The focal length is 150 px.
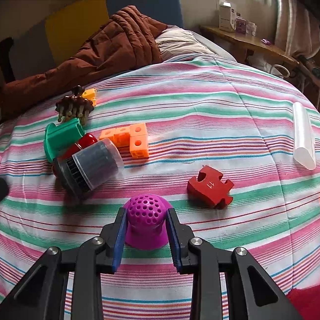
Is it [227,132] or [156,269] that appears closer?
[156,269]

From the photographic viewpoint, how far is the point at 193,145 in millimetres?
186

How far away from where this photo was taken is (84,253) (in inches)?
2.30

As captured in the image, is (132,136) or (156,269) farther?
(132,136)

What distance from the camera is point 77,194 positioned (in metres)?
0.124

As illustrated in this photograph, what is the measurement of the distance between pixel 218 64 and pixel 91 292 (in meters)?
0.429

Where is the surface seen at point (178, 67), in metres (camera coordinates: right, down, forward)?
(0.047, -0.207, 0.294)

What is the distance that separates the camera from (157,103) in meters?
0.235

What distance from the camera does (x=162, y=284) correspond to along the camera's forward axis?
0.103m

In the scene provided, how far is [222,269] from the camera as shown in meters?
0.062

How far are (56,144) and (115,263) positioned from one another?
0.628 ft

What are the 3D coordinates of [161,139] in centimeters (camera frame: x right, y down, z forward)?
(0.1, -2.5, 19.3)

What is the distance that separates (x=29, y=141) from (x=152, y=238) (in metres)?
0.294

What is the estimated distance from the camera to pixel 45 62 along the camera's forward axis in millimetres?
569

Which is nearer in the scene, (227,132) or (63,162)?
(63,162)

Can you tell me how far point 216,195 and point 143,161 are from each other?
92 mm

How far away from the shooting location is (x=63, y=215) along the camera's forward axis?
142mm

